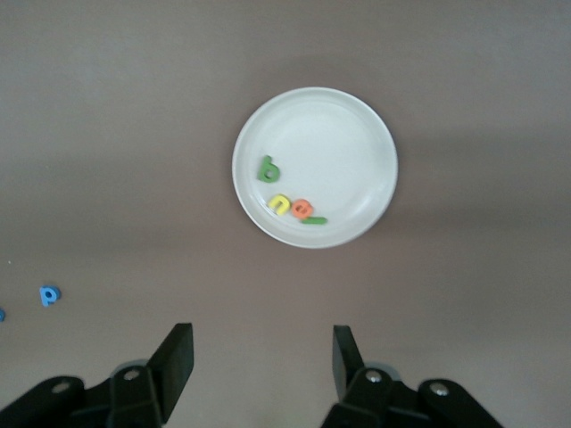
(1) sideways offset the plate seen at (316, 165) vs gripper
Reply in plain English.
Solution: I need to move sideways to line up with the plate seen at (316, 165), and the move is 5.0 centimetres to the right.
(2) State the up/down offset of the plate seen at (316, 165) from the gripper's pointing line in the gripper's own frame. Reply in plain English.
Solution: The up/down move of the end effector in its own frame that lines it up with the plate seen at (316, 165) is 9.1 centimetres up.
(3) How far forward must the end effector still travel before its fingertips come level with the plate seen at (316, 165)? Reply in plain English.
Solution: The approach-axis offset between the TCP and the plate seen at (316, 165) is 28.6 centimetres.
